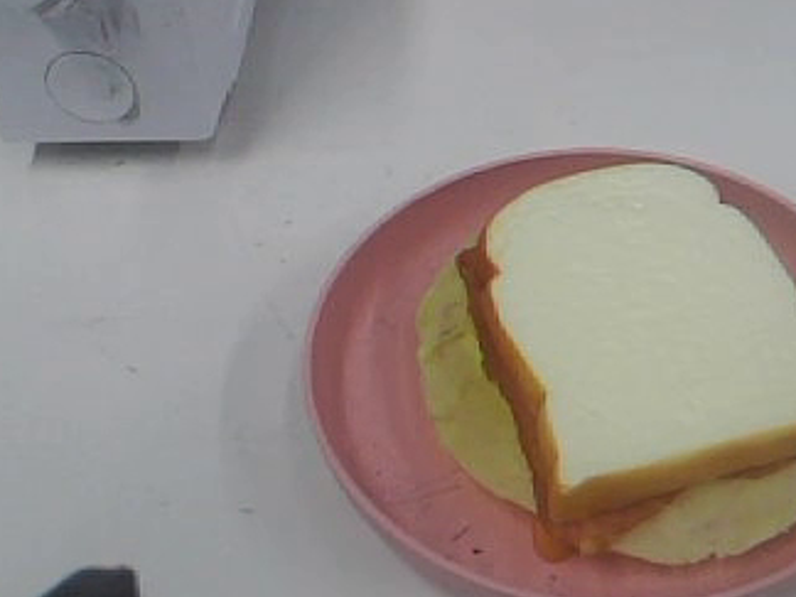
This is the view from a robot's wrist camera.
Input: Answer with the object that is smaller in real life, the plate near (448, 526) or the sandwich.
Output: the sandwich
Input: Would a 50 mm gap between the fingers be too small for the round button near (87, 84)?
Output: no
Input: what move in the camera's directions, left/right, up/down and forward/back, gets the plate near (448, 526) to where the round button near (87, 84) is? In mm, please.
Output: left 151 mm, then up 167 mm, then forward 91 mm
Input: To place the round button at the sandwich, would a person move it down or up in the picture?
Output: down
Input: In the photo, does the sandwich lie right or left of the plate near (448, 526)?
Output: right
